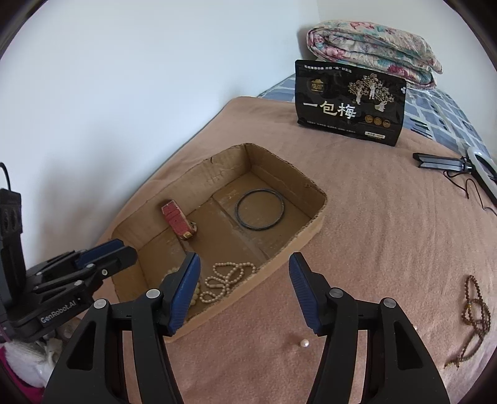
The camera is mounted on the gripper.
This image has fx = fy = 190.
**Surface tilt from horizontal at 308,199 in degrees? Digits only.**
87

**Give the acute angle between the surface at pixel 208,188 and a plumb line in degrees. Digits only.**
16

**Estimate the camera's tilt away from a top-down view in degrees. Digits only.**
40

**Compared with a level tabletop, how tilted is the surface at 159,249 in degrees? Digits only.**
1

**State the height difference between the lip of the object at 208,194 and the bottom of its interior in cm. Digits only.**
5.8

